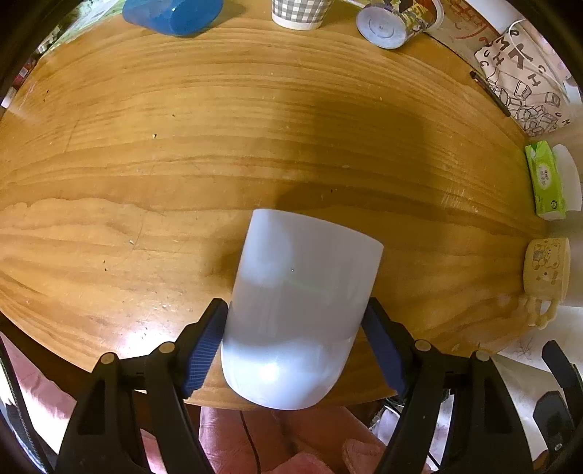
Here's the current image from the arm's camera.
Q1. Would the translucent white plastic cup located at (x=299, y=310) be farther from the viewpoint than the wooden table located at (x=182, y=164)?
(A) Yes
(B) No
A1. B

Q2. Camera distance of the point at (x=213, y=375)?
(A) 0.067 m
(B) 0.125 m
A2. B

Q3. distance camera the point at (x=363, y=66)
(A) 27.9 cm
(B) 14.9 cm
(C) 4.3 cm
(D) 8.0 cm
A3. B

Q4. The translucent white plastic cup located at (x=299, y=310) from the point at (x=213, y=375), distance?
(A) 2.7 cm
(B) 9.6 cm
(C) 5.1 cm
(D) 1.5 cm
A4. B

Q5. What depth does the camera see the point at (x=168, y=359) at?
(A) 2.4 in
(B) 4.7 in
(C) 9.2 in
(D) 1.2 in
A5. A

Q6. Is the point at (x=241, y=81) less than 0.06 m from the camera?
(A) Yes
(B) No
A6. B

